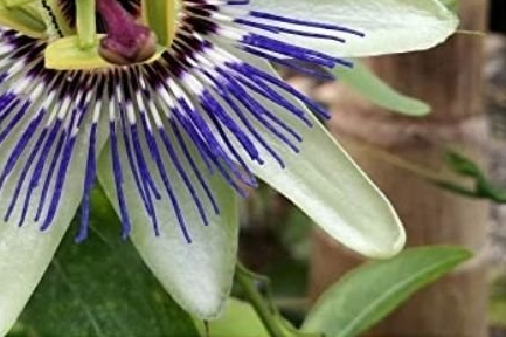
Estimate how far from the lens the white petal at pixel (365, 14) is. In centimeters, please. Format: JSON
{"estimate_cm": 22.7}
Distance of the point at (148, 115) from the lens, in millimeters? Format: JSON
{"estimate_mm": 231}
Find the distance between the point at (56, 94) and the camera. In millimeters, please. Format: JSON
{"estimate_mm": 231}
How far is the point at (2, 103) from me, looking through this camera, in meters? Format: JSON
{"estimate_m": 0.229}
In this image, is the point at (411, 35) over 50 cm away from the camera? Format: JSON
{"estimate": false}
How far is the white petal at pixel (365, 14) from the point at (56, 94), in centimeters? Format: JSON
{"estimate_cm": 4.1}
